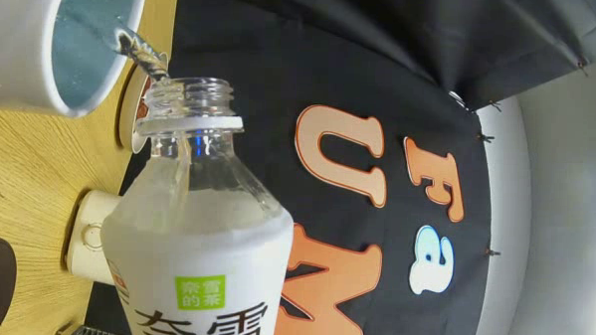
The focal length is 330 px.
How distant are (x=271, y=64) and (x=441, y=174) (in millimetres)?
698

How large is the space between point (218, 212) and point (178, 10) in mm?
965

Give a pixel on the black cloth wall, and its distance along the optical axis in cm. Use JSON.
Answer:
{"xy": [390, 23], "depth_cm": 100.2}

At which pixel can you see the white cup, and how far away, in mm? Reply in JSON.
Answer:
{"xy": [3, 23], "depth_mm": 34}

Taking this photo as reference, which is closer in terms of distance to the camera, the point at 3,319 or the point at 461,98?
the point at 3,319

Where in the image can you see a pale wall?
(590,223)

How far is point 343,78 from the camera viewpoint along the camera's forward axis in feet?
3.26

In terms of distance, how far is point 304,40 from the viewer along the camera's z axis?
3.213ft

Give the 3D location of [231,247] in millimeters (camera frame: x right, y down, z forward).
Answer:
(-15, 22, 74)

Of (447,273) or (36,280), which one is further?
(447,273)

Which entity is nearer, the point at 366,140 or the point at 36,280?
the point at 36,280

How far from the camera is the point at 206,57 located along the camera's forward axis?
0.79 metres

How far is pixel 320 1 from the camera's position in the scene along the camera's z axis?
2.999ft

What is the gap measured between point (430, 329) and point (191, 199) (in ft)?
3.29

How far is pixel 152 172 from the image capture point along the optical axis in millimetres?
85

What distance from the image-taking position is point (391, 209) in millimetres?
864

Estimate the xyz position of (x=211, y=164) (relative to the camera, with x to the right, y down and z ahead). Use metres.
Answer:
(-0.024, -0.001, 0.088)

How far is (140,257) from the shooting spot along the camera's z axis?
0.229 ft

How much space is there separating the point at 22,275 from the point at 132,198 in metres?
0.25

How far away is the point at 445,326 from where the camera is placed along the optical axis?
0.85 metres
